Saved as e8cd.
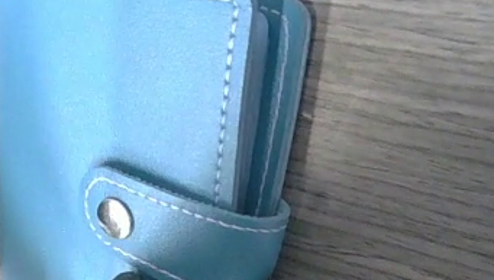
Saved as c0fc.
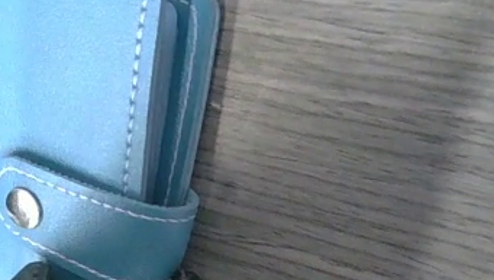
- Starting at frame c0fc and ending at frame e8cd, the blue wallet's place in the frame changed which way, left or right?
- right
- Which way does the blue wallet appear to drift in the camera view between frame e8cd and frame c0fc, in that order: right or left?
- left
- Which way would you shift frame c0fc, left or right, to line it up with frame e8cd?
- right
